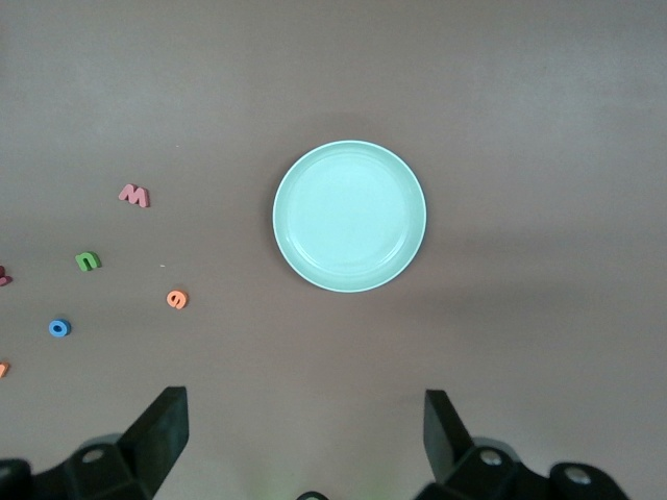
<question>The spot at (401,149) to the spot at (606,196), how far (mm)?</question>
<answer>292mm</answer>
<question>distance from camera to the spot at (418,84) (mm)?</question>
<answer>509mm</answer>
<question>Determine whether the spot at (553,249) is positioned at a distance of less than 330mm from the camera. Return a boolean.</question>
<answer>false</answer>
<question>What's the depth to the spot at (403,47) (mm)?</question>
<answer>498mm</answer>
<question>the spot at (401,149) or the spot at (444,430) nearer to camera</question>
<answer>the spot at (444,430)</answer>
<question>What's the z-distance of the spot at (567,156) from the camera (mm)?</question>
<answer>536mm</answer>
<question>Depth to the spot at (606,196), please. [mm]</question>
<answer>550mm</answer>
